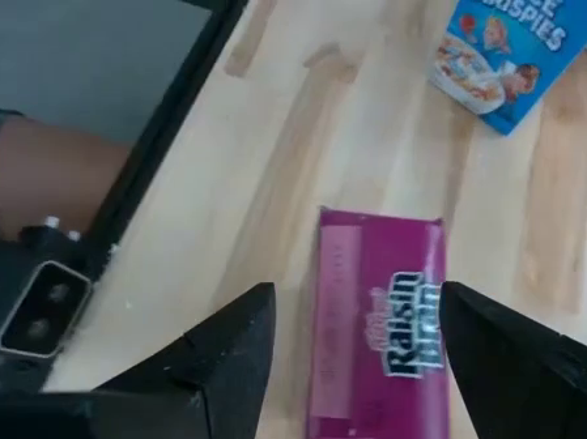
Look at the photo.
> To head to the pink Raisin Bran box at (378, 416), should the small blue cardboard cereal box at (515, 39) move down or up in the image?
down
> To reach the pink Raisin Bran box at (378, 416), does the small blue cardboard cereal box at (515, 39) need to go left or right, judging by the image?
left
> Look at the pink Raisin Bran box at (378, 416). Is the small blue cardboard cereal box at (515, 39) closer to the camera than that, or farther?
farther
